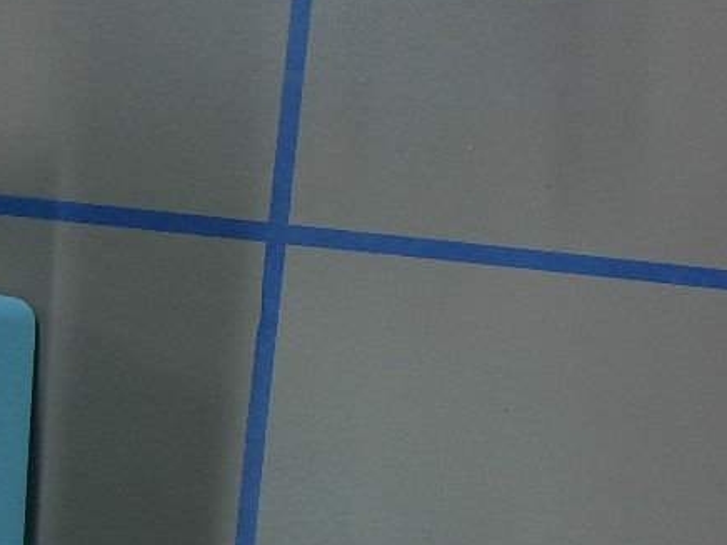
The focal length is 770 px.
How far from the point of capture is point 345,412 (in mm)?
397

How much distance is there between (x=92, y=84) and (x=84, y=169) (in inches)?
1.70

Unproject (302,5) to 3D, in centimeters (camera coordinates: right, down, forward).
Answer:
(-3.1, -13.5, 40.2)

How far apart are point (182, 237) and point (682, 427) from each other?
279 millimetres

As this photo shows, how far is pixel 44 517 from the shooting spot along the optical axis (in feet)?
1.298

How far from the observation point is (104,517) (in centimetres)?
39.6

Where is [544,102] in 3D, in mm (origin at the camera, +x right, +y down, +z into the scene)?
(93, -87, 400)

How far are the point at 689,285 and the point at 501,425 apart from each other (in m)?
0.123

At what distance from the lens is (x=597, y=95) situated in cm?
40.0

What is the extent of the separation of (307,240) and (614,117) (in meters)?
0.171

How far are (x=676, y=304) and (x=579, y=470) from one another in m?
0.101

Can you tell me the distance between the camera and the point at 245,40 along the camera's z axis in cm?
40.1

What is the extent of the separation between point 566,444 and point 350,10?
250 mm

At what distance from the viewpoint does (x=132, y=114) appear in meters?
0.401

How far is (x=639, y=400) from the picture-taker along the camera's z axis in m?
0.397

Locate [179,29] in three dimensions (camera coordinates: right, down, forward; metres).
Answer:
(-0.093, -0.123, 0.401)

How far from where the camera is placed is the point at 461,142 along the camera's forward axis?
40.0 cm

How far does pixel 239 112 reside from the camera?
0.400m
